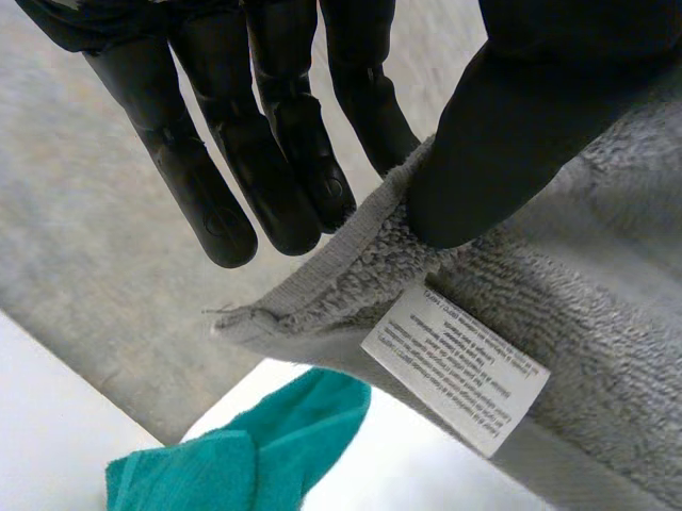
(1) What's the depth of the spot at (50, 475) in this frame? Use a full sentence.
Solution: In this image, the depth of the spot at (50, 475) is roughly 42 cm.
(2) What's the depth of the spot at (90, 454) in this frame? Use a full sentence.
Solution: The spot at (90, 454) is at a depth of 48 cm.
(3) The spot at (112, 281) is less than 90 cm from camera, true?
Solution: yes
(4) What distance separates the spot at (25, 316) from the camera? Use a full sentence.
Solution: The picture puts the spot at (25, 316) at a depth of 55 cm.
